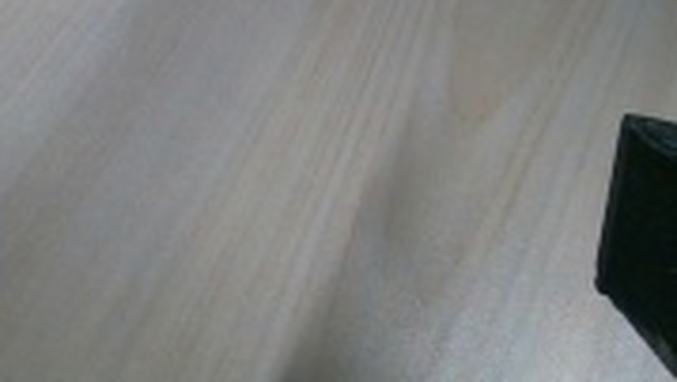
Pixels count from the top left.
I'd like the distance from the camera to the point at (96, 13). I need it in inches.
Close to 6.1in.
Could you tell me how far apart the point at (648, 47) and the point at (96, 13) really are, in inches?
They're about 4.6in apart.
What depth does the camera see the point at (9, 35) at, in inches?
Roughly 5.8in from the viewpoint.
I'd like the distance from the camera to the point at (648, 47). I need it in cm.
I'd estimate 18.4cm.
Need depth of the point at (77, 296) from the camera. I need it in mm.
That's 132mm.
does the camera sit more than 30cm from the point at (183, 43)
no
